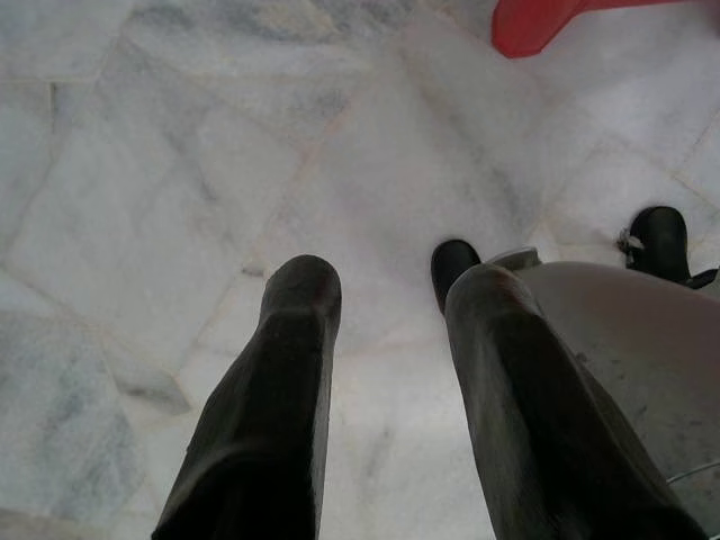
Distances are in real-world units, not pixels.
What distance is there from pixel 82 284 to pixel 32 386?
0.18 metres

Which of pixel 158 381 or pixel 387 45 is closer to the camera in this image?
pixel 387 45

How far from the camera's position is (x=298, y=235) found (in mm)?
629

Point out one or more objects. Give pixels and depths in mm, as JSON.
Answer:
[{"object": "stool", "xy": [540, 21], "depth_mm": 504}]

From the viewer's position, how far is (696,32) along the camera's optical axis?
0.57 metres

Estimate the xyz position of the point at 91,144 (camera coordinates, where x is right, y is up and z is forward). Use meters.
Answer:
(-0.380, 0.179, 0.640)

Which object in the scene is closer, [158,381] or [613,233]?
[613,233]

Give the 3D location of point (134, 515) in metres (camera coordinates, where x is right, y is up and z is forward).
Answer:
(-0.348, -0.376, 0.698)

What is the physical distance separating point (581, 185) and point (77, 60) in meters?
0.71

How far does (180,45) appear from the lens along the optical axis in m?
0.61

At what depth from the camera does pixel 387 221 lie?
61.8 centimetres

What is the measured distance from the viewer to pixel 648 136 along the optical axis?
58.8 centimetres

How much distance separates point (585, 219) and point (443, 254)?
0.19 metres

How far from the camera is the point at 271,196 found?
2.054 feet

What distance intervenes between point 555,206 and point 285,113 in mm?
381

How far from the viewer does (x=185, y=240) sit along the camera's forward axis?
643 mm

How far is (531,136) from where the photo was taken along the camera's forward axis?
0.59 m
